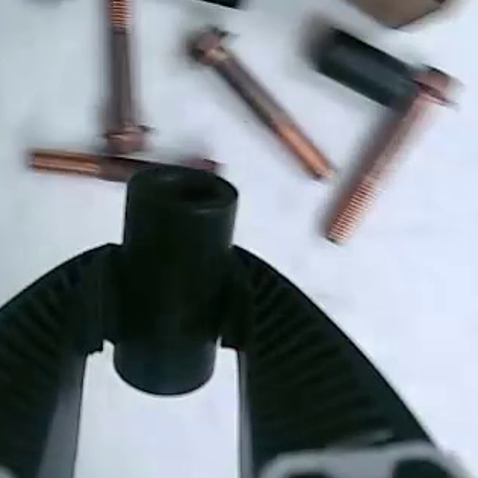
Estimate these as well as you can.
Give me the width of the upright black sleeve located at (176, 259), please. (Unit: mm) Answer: 22 mm
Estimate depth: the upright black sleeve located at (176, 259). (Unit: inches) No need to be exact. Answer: 5 in
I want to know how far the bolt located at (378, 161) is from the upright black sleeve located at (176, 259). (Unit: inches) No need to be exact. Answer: 6 in
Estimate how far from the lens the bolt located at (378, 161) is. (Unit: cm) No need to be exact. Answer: 25 cm
